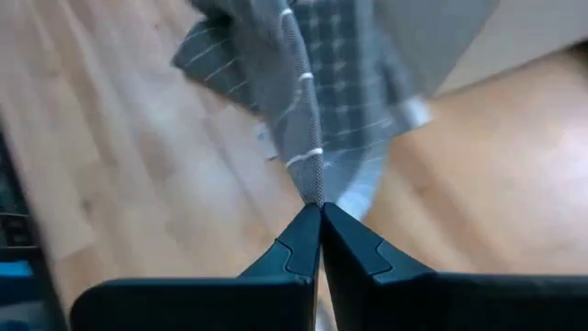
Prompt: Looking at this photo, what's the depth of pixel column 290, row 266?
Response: 2.4 inches

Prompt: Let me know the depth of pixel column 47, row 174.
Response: 14.7 inches

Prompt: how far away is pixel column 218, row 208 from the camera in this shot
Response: 14.1 inches

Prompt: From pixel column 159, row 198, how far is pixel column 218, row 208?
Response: 2.9 inches

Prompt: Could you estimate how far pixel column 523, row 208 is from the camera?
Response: 13.9 inches

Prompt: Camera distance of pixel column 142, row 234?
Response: 13.8 inches

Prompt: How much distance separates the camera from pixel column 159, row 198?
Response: 14.3 inches

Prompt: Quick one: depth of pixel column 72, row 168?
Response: 14.8 inches

